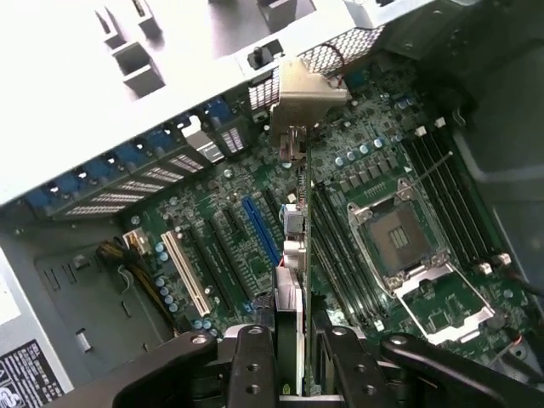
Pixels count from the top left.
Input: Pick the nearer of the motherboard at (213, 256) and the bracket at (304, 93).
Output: the bracket
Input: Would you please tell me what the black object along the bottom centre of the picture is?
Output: It is a black mechanical gripper holding an upright circuit card.
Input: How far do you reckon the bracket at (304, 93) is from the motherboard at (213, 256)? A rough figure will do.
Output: 233 mm
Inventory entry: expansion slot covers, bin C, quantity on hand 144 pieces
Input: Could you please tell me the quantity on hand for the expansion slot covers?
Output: The quantity on hand is 144 pieces.
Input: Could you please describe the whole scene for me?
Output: The camera looks down into an open computer case with a green motherboard inside. A black gripper reaches in from the bottom of the view, holding a circuit card on edge with a metal bracket at its far end. Expansion slots lie to the left of the card, and memory slots and a processor socket lie to the right.
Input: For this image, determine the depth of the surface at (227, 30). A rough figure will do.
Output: 334 mm
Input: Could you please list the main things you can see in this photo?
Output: I can see an open computer case, a green circuit board with slots and a processor socket, a card held upright, a black gripper, and a printed label.
